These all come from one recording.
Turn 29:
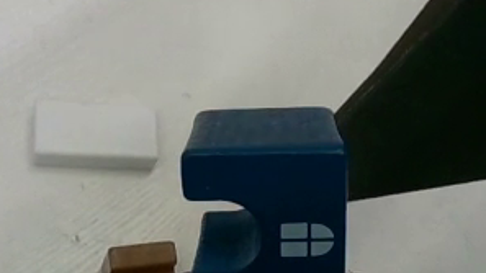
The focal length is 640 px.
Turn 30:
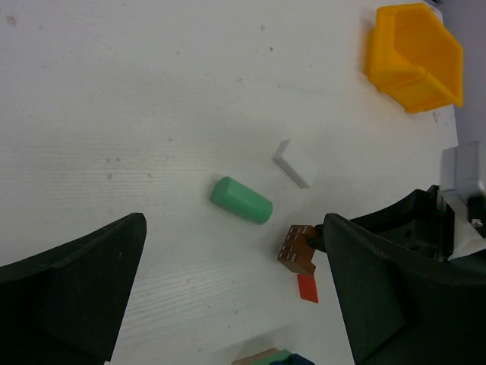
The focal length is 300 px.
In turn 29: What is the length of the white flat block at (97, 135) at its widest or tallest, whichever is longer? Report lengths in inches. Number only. 2.4
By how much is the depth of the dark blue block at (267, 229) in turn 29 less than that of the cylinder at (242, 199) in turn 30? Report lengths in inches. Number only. 6.9
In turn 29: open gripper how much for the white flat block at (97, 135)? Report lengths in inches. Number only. 1.3
